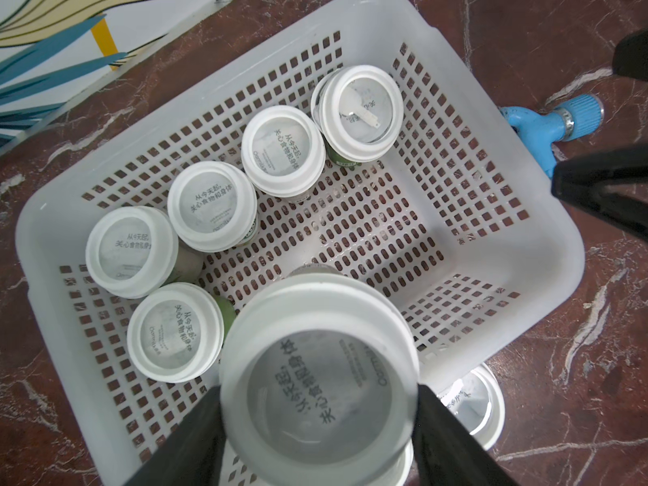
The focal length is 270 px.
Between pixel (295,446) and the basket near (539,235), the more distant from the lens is the basket near (539,235).
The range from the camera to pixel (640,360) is 28 centimetres.
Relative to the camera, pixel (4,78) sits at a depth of 29 centimetres.
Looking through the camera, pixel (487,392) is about 20 centimetres away.
